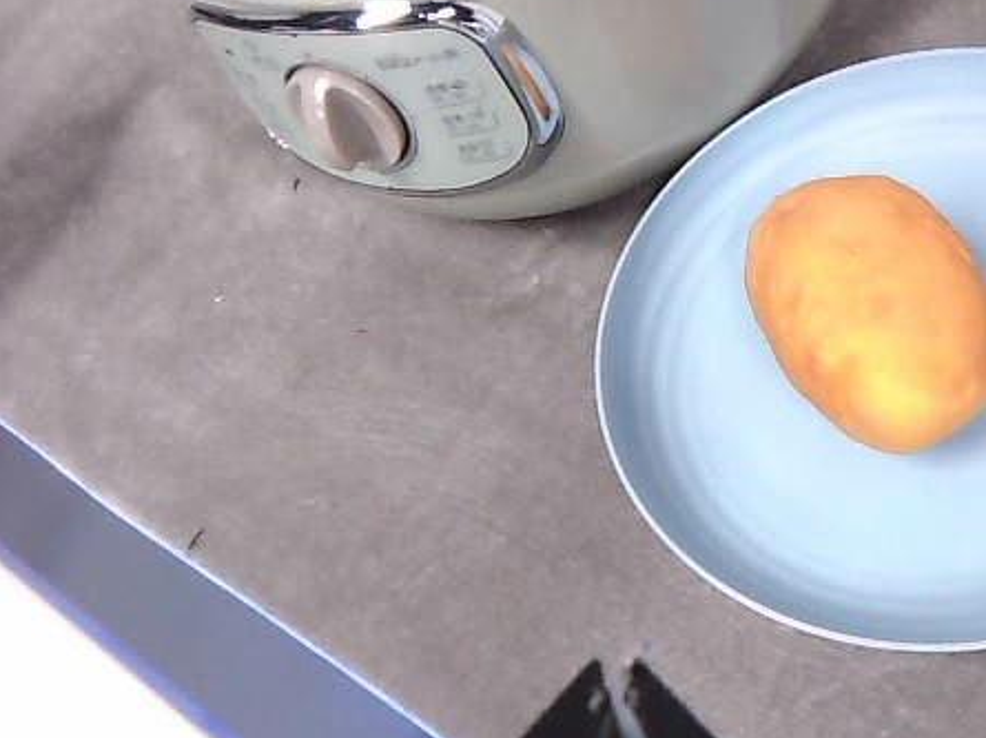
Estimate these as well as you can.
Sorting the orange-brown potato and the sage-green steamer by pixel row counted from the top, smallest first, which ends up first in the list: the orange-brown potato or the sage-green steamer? the sage-green steamer
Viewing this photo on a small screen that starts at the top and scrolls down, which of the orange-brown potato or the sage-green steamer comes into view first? the sage-green steamer
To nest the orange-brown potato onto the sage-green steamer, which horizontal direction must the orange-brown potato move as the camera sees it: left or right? left
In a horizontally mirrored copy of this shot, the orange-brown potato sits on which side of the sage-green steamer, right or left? left
